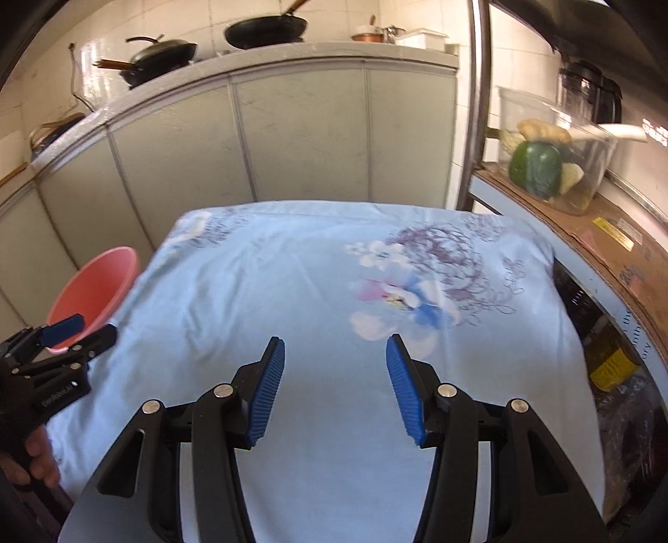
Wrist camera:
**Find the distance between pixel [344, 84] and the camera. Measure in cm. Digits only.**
61

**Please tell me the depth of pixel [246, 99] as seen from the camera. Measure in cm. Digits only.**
55

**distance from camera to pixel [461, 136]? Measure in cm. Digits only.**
79

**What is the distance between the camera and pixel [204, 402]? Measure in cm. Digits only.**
7

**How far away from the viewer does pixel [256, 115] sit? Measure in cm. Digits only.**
59

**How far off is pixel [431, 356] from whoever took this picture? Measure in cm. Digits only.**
18

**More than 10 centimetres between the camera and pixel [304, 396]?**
Yes

